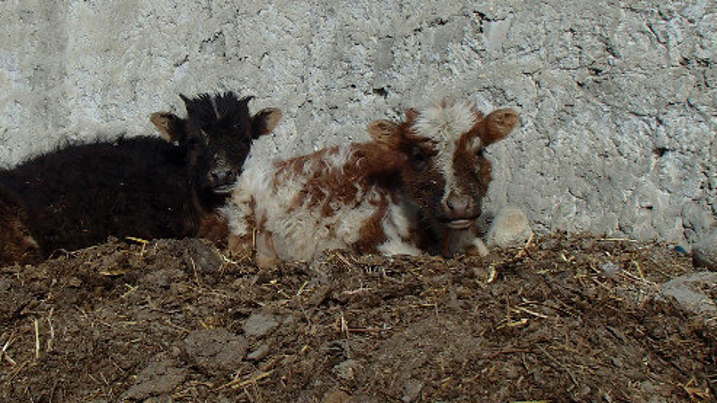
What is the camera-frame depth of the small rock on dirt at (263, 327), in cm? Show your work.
Opposite edges: (242, 325), (279, 325)
True span across the view ≈ 15.2 cm
Span in pixels = 279 - 242 = 37 px
Focal length ≈ 710 px
Distance = focal length · true span / span in pixels = 710 · 15.2 / 37 = 291.7 cm
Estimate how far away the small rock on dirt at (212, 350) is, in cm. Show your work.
Opposite edges: (183, 348), (248, 348)
True span across the view ≈ 25.5 cm
Span in pixels = 248 - 183 = 65 px
Distance = focal length · true span / span in pixels = 710 · 25.5 / 65 = 278.5 cm
